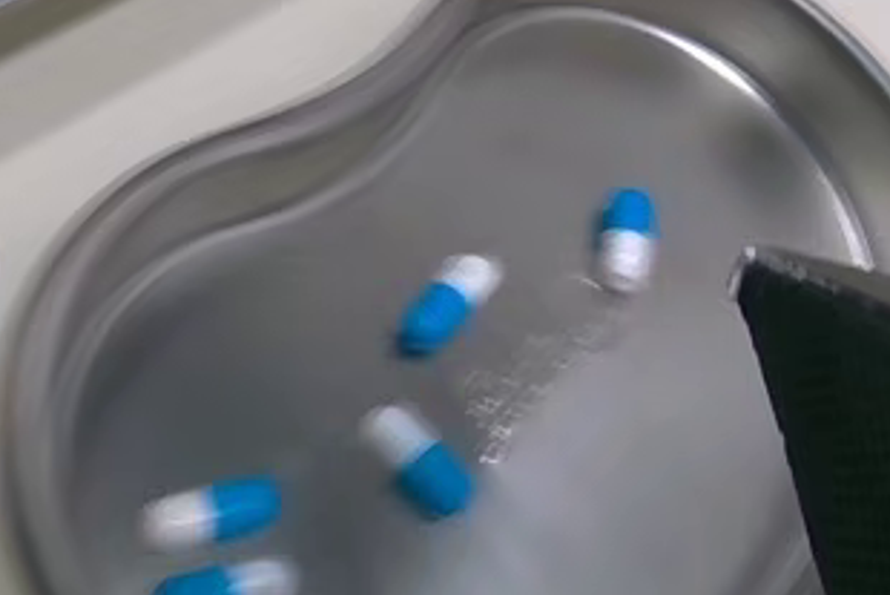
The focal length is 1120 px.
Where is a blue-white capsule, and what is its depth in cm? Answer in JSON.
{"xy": [469, 280], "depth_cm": 18.9}
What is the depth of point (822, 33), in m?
0.207
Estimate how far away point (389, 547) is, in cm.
16.9
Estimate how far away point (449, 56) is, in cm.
21.0
